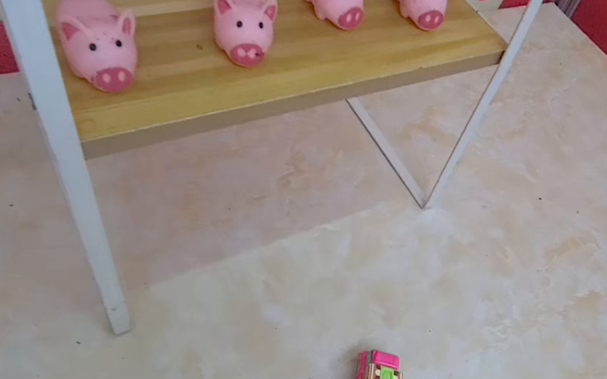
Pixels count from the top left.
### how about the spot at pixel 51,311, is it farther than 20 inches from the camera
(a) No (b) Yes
(a)

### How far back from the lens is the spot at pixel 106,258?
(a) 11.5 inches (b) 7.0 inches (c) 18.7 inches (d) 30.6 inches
(a)

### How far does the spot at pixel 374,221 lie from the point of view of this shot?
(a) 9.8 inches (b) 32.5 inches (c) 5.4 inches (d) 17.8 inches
(d)

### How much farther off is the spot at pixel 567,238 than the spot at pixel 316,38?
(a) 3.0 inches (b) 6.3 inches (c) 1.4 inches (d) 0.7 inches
(b)

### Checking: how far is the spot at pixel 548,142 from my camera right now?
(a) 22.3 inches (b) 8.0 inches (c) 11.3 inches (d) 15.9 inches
(a)

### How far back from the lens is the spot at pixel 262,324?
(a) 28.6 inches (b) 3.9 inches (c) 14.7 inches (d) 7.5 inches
(c)

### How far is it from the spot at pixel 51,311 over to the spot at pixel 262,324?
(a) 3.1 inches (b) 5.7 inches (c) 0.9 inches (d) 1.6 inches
(b)

